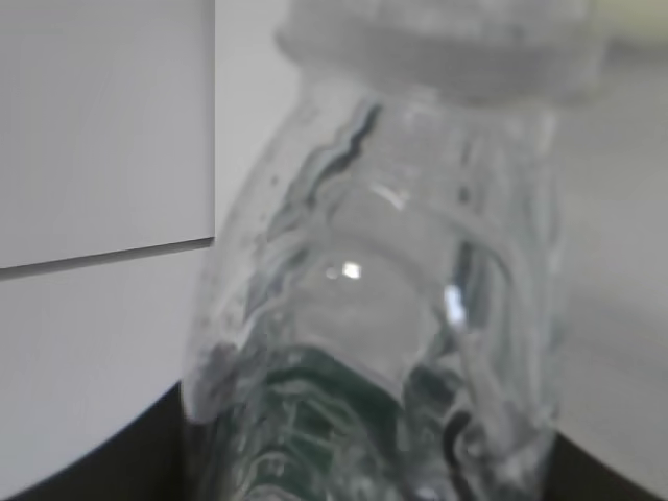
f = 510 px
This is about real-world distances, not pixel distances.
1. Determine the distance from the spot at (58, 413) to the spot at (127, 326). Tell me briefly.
72 mm
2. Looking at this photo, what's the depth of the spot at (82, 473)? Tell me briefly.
About 69 mm.
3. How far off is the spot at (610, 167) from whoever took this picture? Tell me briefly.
Roughly 187 mm.
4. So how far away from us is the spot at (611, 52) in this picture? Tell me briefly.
The spot at (611, 52) sits about 183 mm away.
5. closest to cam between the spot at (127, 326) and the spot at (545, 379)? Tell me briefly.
That would be the spot at (545, 379).
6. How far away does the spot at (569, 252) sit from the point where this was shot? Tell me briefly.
Close to 202 mm.
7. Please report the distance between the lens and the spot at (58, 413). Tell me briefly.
Roughly 359 mm from the viewpoint.
